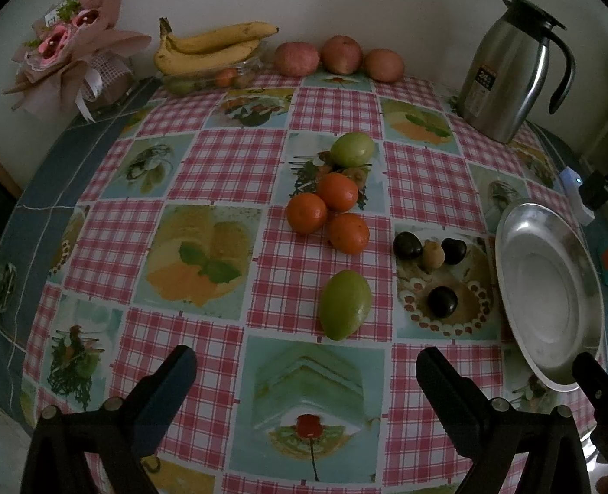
From the viewpoint of this photo, point <309, 109> is 34.5 cm away.
The distance from point <272, 181> to point <192, 246> is 10.9 cm.
Point <165, 255> and point <444, 259> sit about 26.9 cm from each other.
Point <259, 233> and point <309, 109> sit about 21.2 cm from each other.
The z-distance from the camera to point <192, 246> is 24.5 cm.
Seen from the camera, point <165, 255> lies at a depth of 24.0 cm.
In camera coordinates, point <444, 259> has a depth of 22.3 cm.
Looking through the camera, point <259, 233> is about 25.2 cm away.
